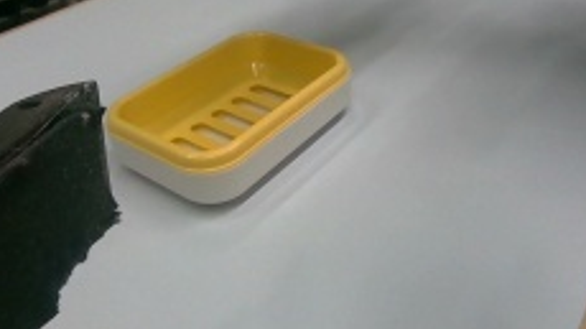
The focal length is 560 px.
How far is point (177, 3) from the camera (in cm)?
54.0
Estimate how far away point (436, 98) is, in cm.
36.3
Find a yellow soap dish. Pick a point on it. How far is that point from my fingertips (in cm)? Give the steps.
Where the fingertips would meet: at (370, 123), depth ≈ 11.4 cm
Yellow soap dish: at (210, 126), depth ≈ 33.3 cm
Ahead = object depth − fingertip depth = 33.3 − 11.4 = 21.9 cm
Right of the fingertips ≈ -7.8 cm
Down from the fingertips ≈ 1.6 cm
Total distance = √(ahead² + right² + down²) = √(21.9² + (-7.8)² + 1.6²) = 23.3 cm
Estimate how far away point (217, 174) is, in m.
0.27
